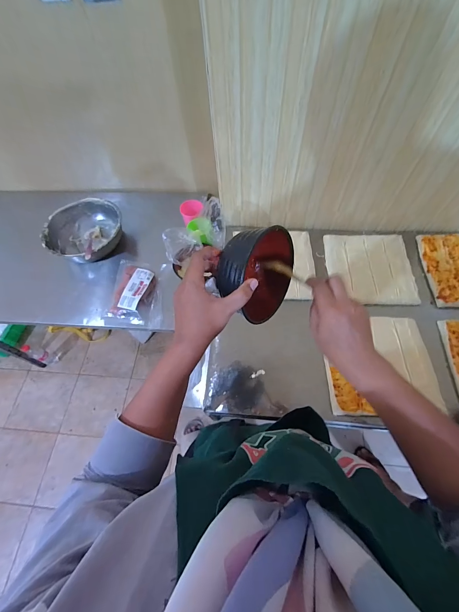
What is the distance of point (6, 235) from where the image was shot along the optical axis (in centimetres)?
120.6

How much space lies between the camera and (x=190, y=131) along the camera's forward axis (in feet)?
2.87

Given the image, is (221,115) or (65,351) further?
(65,351)

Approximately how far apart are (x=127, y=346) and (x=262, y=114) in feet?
4.47

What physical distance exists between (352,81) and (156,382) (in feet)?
2.26

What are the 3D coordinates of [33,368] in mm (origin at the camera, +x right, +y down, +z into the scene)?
(-1149, 369, 1566)

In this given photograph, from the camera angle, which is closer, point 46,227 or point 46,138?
point 46,227

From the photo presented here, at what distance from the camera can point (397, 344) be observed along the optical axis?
69.2 centimetres

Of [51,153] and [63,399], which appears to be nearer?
[51,153]

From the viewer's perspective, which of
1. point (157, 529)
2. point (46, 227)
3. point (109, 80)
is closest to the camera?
point (157, 529)

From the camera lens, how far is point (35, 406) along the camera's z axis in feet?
4.76

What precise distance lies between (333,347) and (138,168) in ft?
3.28

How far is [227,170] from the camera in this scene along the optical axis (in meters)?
0.75

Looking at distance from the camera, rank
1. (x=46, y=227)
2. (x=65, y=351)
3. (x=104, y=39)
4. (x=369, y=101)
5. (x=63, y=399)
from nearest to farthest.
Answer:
(x=369, y=101) → (x=104, y=39) → (x=46, y=227) → (x=63, y=399) → (x=65, y=351)

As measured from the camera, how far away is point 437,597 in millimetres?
204

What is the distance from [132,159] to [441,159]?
0.96 meters

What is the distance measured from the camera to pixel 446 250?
814mm

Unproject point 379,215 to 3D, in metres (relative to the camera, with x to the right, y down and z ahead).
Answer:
(0.474, -0.287, 0.844)

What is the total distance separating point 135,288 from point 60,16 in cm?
70.6

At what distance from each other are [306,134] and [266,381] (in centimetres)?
63.0

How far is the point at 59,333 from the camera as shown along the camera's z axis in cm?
167.2

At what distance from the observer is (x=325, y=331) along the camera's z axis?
350 millimetres

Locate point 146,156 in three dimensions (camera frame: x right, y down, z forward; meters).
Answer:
(-0.290, -0.526, 0.940)
